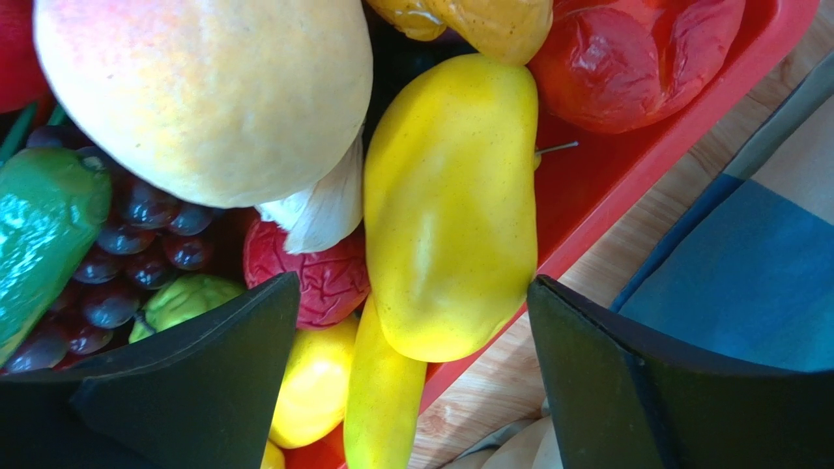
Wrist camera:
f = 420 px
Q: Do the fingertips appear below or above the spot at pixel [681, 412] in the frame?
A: above
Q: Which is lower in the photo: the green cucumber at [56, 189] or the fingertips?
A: the fingertips
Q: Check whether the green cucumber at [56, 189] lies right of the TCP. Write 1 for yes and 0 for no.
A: 0
